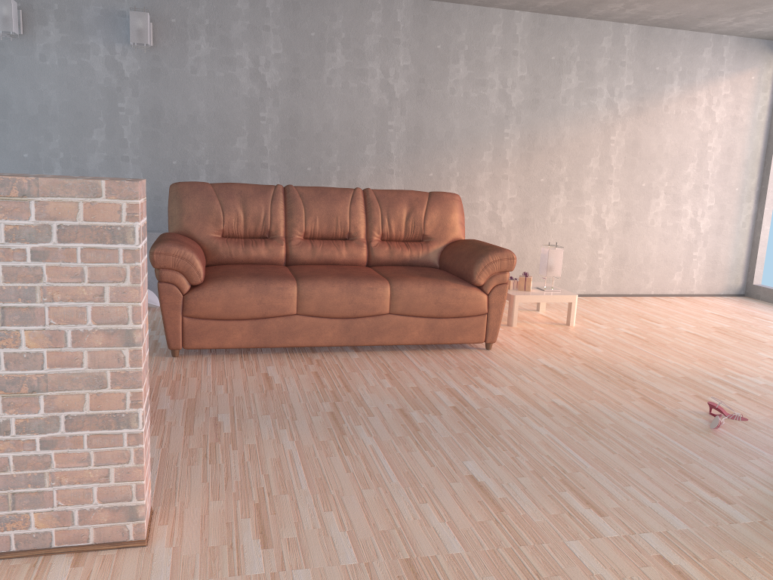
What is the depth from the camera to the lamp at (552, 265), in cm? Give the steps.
Edges: (556, 244), (552, 291)
Real span across the line of sight ≈ 36.5 cm
Span in the image = √((556 - 552)² + (291 - 244)²) = 47 px
Focal length ≈ 670 px
Depth = focal length × real span / span in the image = 670 × 36.5 / 47 = 520.3 cm
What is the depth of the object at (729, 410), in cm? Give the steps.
Edges: (709, 409), (747, 418)
Real span across the line of sight ≈ 18.9 cm
Span in the image = √((747 - 709)² + (418 - 409)²) = 39 px
Depth = focal length × real span / span in the image = 670 × 18.9 / 39 = 324.7 cm
